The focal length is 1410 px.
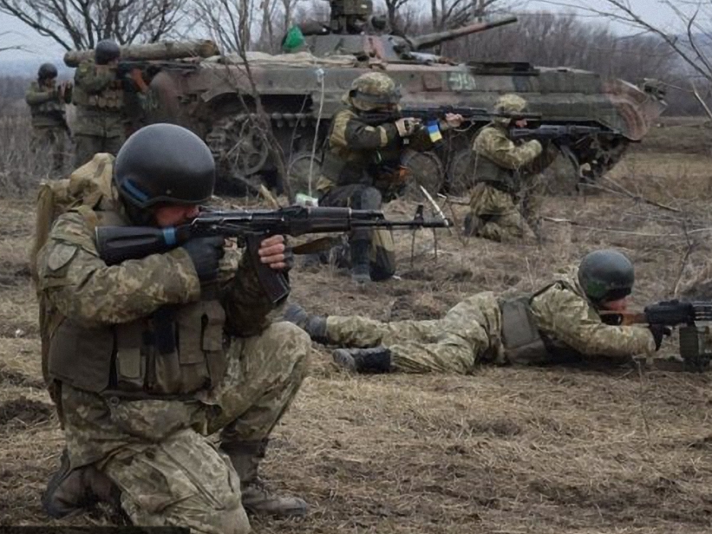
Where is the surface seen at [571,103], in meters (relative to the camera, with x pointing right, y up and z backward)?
(2.50, 1.90, -16.40)

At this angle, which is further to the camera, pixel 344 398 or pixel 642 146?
pixel 642 146

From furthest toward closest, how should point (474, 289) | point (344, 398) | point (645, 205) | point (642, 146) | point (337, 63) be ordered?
point (642, 146), point (337, 63), point (645, 205), point (474, 289), point (344, 398)

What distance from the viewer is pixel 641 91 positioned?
1696cm

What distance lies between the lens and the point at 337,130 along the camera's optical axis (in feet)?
33.7

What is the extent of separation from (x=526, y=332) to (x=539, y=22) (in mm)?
26063

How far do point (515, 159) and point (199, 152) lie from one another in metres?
7.75

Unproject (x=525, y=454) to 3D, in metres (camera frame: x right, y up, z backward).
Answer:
(0.65, -0.71, -5.38)

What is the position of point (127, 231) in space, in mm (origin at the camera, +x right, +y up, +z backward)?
(-671, 105, -4140)

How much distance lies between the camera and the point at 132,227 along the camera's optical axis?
4.19 m

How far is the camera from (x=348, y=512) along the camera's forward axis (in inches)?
180

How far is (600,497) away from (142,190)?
1905 millimetres

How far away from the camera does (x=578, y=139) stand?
1567cm

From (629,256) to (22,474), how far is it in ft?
23.0

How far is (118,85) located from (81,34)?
8892 millimetres

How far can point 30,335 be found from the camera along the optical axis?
24.7ft

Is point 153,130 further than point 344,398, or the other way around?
point 344,398

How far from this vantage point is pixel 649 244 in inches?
451

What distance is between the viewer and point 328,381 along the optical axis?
21.8ft

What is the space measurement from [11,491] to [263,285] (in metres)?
1.18

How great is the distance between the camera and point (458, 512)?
4.59 m

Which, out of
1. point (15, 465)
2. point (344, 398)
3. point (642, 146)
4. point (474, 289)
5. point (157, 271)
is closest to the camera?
point (157, 271)

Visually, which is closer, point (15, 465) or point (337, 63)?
point (15, 465)
